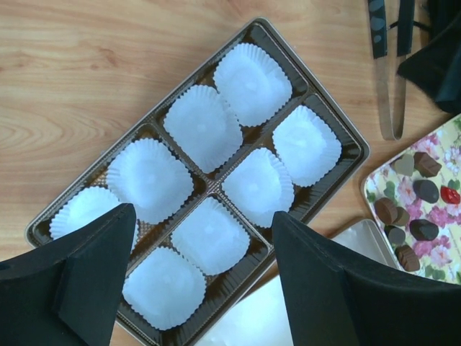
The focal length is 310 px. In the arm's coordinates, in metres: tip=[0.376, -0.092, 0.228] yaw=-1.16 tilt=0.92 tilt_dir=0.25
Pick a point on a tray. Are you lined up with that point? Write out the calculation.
Tray: at (229, 284)
Spot straight below the gripper: (168, 197)
Error right in the picture ≈ 0.068 m
Error up in the picture ≈ -0.095 m
Picture right, in the arm's axes = (cos(yaw), sin(yaw)) = (cos(-1.16), sin(-1.16)) = (0.399, -0.917)
Picture up, in the arm's axes = (-sin(yaw), cos(yaw)) = (0.917, 0.399)
Move = error right × picture right + error up × picture up = 0.068 × (0.399, -0.917) + (-0.095) × (0.917, 0.399) = (-0.060, -0.100) m
Target = tip + move = (0.376, -0.092) + (-0.060, -0.100) = (0.316, -0.192) m
Length of the move = √((-0.060)² + (-0.100)²) = 0.117 m
Lined up (within 0.02 m)? 0.117 ≥ 0.02, so no
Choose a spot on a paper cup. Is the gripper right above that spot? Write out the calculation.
Paper cup: at (202, 126)
Spot straight below the gripper: (168, 197)
Error right in the picture ≈ 0.036 m
Error up in the picture ≈ 0.081 m
Picture right, in the arm's axes = (cos(yaw), sin(yaw)) = (cos(-1.16), sin(-1.16)) = (0.399, -0.917)
Picture up, in the arm's axes = (-sin(yaw), cos(yaw)) = (0.917, 0.399)
Move = error right × picture right + error up × picture up = 0.036 × (0.399, -0.917) + 0.081 × (0.917, 0.399) = (0.089, -0.001) m
Target = tip + move = (0.376, -0.092) + (0.089, -0.001) = (0.465, -0.093) m
Length of the move = √(0.089² + (-0.001)²) = 0.089 m
Lined up (within 0.02 m)? 0.089 ≥ 0.02, so no
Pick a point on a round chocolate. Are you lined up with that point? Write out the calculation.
Round chocolate: at (424, 187)
Spot straight below the gripper: (168, 197)
Error right in the picture ≈ 0.339 m
Error up in the picture ≈ 0.016 m
Picture right, in the arm's axes = (cos(yaw), sin(yaw)) = (cos(-1.16), sin(-1.16)) = (0.399, -0.917)
Picture up, in the arm's axes = (-sin(yaw), cos(yaw)) = (0.917, 0.399)
Move = error right × picture right + error up × picture up = 0.339 × (0.399, -0.917) + 0.016 × (0.917, 0.399) = (0.150, -0.304) m
Target = tip + move = (0.376, -0.092) + (0.150, -0.304) = (0.526, -0.396) m
Length of the move = √(0.150² + (-0.304)²) = 0.339 m
Lined up (within 0.02 m)? 0.339 ≥ 0.02, so no
